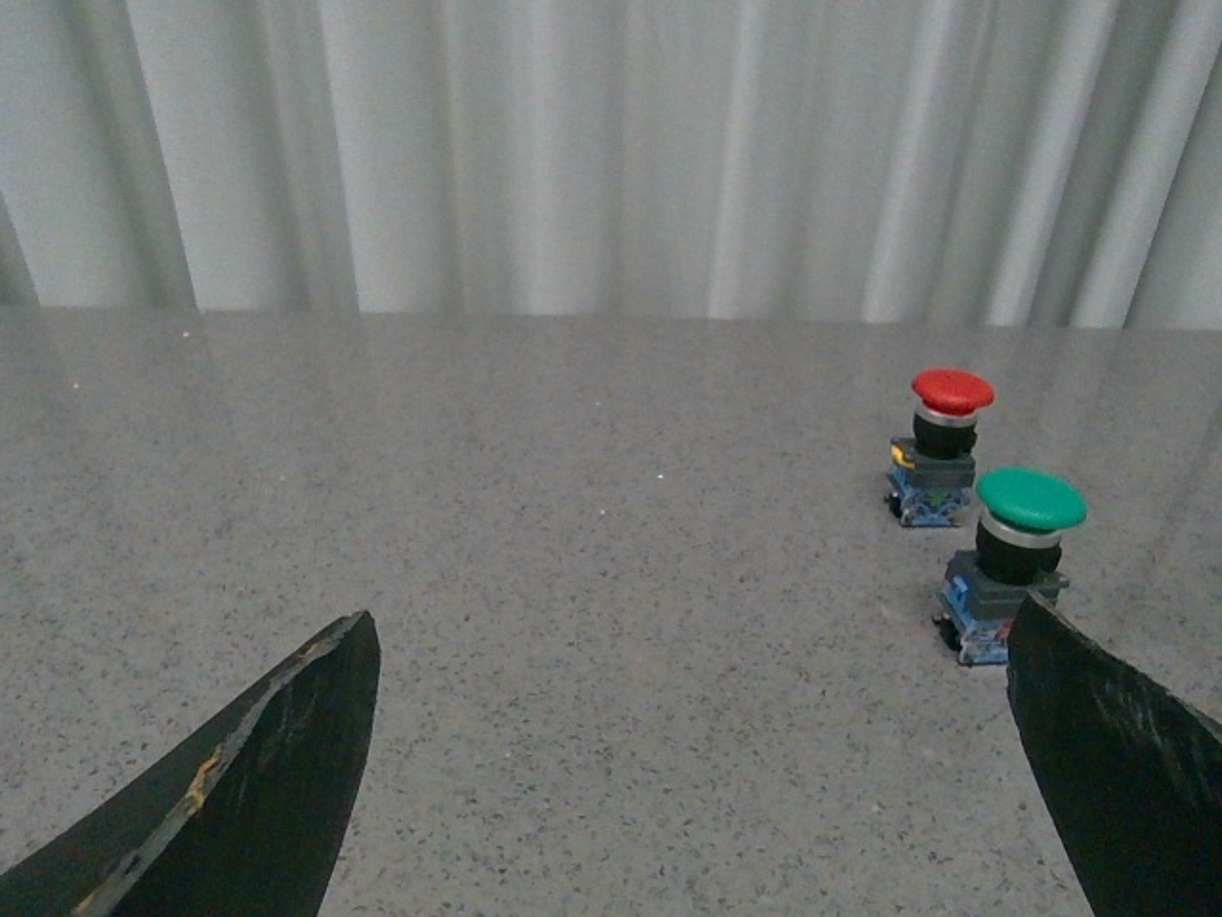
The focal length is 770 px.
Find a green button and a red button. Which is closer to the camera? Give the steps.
Green button: at (1033, 501), depth: about 28.1 cm
Red button: at (957, 392), depth: about 36.8 cm
Depths: 28.1 < 36.8
Closer: green button
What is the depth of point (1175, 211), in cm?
64.6
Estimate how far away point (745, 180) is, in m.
0.64
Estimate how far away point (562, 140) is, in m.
0.63
